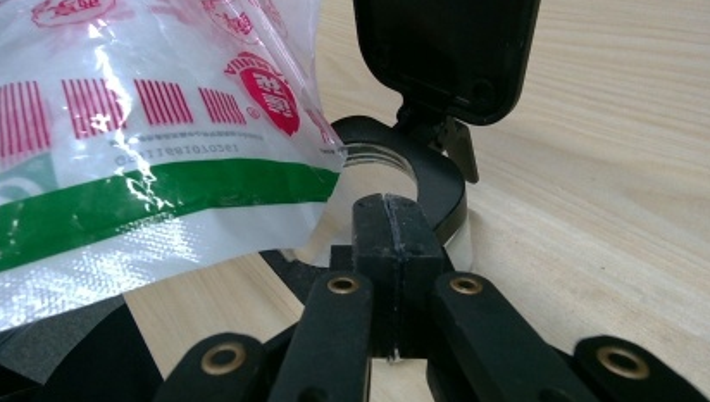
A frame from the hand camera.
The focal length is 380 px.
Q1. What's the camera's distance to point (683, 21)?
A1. Somewhere near 24.7 cm.

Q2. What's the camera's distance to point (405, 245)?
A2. Somewhere near 8.0 cm.

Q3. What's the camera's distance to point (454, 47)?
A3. Somewhere near 12.3 cm.

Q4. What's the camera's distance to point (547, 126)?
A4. Somewhere near 23.2 cm.

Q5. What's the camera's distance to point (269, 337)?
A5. Somewhere near 20.8 cm.

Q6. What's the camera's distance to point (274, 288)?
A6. Somewhere near 22.5 cm.

